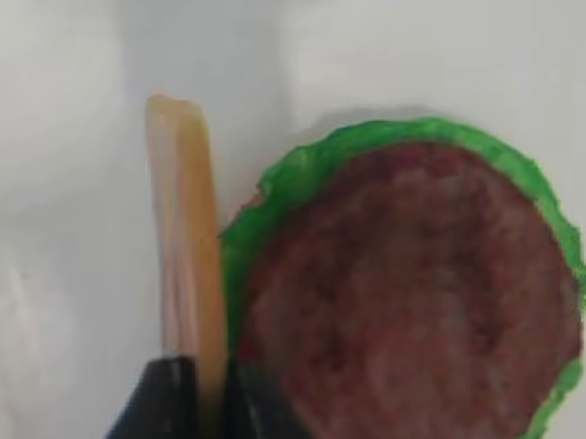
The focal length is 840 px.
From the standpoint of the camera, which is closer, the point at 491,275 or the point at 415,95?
the point at 491,275

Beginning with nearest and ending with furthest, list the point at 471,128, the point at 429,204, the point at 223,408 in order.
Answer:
the point at 223,408, the point at 429,204, the point at 471,128

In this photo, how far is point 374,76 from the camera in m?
0.255

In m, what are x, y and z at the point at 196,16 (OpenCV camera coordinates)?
(-0.027, -0.057, 0.236)

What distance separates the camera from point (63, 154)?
0.766ft

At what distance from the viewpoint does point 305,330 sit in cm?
21.9

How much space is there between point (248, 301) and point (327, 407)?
0.117 ft

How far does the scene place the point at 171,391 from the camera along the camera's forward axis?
0.104 m

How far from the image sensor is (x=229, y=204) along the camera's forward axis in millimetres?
250

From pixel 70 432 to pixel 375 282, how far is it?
104mm

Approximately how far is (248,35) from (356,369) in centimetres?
9.8

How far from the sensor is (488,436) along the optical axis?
0.786ft

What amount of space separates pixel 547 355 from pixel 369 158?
0.244 feet

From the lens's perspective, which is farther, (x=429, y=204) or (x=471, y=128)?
(x=471, y=128)

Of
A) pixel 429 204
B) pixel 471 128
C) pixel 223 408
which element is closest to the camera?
pixel 223 408

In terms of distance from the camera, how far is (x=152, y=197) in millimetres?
242

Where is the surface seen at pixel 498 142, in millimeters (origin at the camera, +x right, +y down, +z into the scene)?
(57, -22, 246)

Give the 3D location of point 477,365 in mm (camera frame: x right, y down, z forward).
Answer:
(49, 39, 235)

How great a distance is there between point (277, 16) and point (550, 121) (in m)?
0.093

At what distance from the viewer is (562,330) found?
0.241 m

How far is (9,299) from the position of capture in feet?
0.777

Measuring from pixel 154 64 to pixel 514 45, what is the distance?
10.9 centimetres

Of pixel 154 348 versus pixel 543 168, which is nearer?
pixel 154 348
